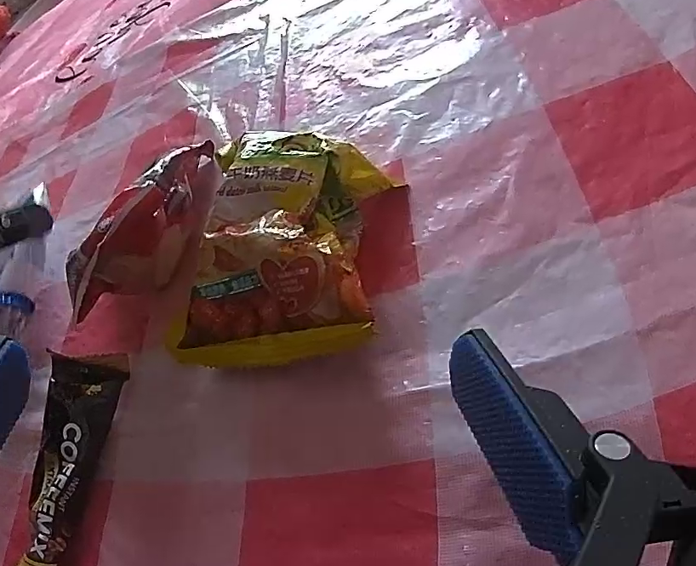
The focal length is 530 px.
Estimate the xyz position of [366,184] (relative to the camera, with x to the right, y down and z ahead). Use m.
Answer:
(0.007, -0.033, 0.178)

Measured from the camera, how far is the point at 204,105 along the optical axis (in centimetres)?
29.1

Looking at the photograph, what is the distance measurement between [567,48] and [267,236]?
0.143m

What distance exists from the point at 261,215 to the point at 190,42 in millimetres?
271

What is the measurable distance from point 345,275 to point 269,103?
15.1 cm

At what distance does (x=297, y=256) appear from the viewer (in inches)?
5.81

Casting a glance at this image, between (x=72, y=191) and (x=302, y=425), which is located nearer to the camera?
(x=302, y=425)

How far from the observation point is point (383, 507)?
130 millimetres

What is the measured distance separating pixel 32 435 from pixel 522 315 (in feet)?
0.666

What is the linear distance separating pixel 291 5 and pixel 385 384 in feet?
0.895

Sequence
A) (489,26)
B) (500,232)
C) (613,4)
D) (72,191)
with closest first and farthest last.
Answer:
(500,232) → (613,4) → (489,26) → (72,191)

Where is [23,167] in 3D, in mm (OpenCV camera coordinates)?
(-283, -95, 389)

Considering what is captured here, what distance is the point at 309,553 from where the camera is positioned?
0.130 meters

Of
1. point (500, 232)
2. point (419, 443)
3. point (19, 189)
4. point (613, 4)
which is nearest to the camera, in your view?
point (419, 443)

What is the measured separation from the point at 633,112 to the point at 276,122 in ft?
0.544

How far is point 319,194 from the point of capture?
0.166 meters

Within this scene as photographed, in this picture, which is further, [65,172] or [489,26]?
[65,172]

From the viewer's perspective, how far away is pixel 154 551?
14.6cm

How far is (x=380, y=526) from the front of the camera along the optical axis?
5.02 inches

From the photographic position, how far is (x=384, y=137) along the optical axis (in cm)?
20.6

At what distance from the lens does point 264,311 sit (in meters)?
0.157

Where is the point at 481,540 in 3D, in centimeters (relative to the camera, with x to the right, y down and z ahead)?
(3.5, 6.3, 11.5)

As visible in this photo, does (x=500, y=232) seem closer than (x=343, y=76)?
Yes
